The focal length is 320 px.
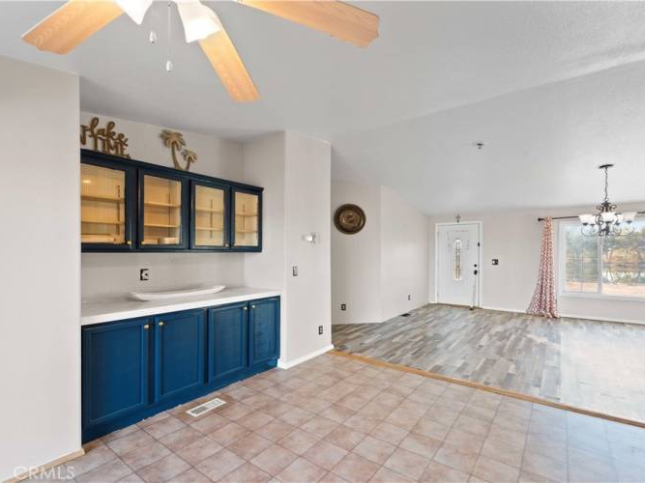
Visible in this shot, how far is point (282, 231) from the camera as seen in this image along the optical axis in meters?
3.56

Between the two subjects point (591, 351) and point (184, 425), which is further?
point (591, 351)

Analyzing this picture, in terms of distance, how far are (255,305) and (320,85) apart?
2.18m

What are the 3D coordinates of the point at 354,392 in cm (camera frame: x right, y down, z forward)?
(30, 142, 295)

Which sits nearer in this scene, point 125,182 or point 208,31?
point 208,31

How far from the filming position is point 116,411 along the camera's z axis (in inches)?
92.3

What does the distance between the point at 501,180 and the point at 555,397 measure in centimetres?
332

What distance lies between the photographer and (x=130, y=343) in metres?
2.41

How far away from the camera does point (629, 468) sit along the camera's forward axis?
190cm

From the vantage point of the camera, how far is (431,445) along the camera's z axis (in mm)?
2151

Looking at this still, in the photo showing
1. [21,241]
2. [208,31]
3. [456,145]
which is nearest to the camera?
[208,31]

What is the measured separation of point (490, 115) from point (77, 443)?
4454 mm

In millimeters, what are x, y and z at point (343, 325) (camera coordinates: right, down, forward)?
(383, 1467, 5511)

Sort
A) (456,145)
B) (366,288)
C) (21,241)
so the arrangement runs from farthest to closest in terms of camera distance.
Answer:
(366,288) > (456,145) > (21,241)

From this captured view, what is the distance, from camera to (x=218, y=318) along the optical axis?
2.98m

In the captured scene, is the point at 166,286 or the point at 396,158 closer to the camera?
the point at 166,286

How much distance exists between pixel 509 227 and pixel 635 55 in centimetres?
506

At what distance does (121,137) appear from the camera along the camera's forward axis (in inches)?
117

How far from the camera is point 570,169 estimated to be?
14.5 feet

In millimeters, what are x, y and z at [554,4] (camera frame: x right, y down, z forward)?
(1234, -1259, 1642)

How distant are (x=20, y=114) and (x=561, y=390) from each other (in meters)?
4.81

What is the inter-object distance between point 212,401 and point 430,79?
3.24 m

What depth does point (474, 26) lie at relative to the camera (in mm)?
1797
